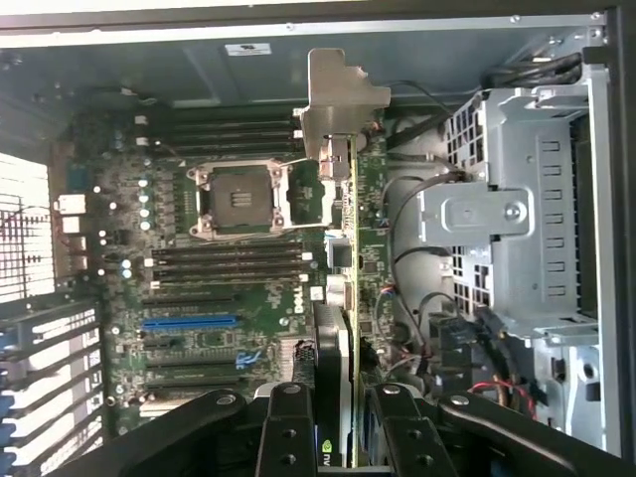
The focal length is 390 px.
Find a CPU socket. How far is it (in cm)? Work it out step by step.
Position in the image: (241, 194)
Edges: (197, 202), (286, 196)
Apparent span = √((286 − 197)² + (202 − 196)²) = 89 px
True span ≈ 8.6 cm
Distance from the camera = focal length × true span ÷ apparent span = 390 × 8.6 ÷ 89 = 37.7 cm
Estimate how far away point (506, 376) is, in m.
0.302
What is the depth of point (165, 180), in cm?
37.5
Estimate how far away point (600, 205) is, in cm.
23.6
